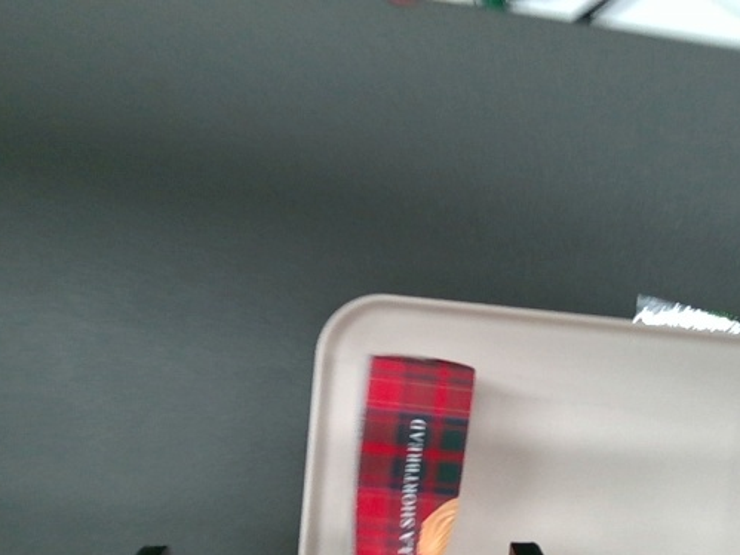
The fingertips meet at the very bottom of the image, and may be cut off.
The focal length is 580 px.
Q: The tray @ (669, 460) — how far ahead of the fingertips along the approach axis?
A: 0.162 m
Q: I'm aiming for the tray @ (669, 460): left or right from here?
A: right
